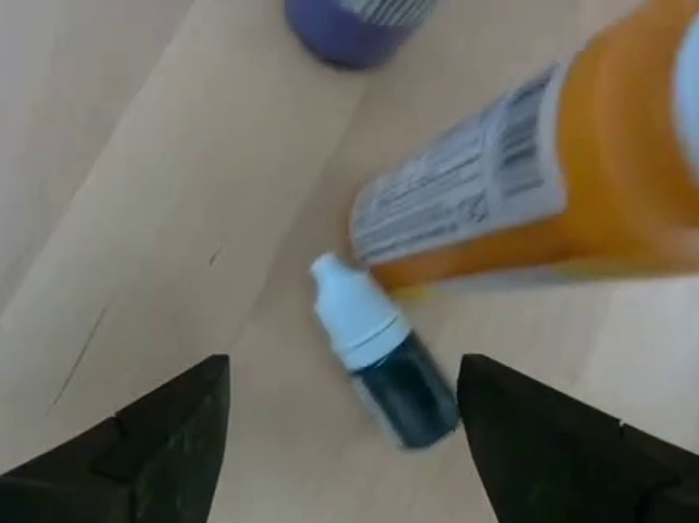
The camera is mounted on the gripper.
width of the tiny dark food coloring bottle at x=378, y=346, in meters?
Something like 0.017 m.
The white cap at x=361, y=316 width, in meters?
Probably around 0.015 m.
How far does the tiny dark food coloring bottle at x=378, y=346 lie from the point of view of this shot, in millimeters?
Depth: 114 mm.
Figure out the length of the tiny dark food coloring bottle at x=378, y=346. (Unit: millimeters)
It's about 50 mm long.
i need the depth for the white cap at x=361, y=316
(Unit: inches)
I'd estimate 4.6 in.
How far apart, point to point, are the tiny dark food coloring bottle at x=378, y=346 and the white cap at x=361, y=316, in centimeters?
Approximately 0.8 cm.
